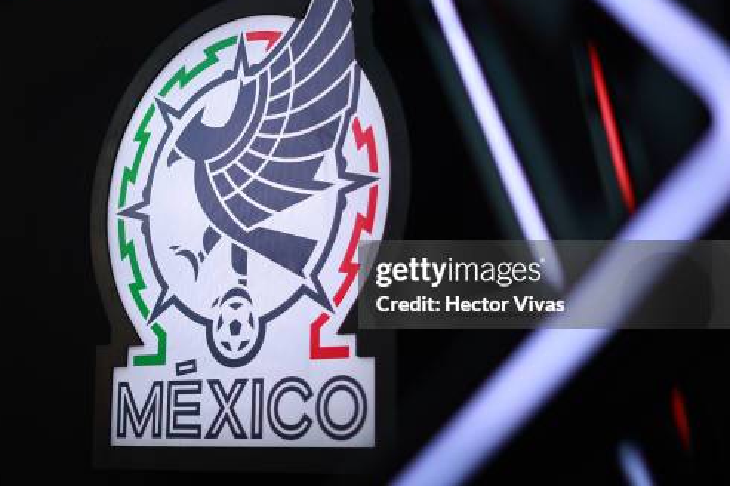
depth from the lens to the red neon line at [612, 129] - 115.6 in.
